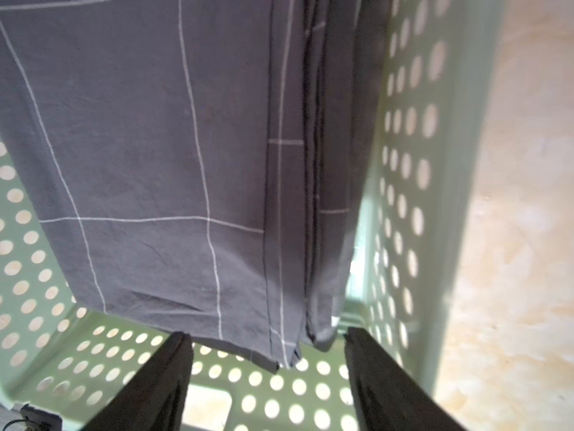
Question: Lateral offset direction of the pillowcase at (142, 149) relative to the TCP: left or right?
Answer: It's left for the pillowcase at (142, 149).

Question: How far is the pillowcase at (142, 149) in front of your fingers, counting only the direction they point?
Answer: 62mm from the fingertips.

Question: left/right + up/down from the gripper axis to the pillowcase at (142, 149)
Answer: Shift 64mm left and 60mm up.

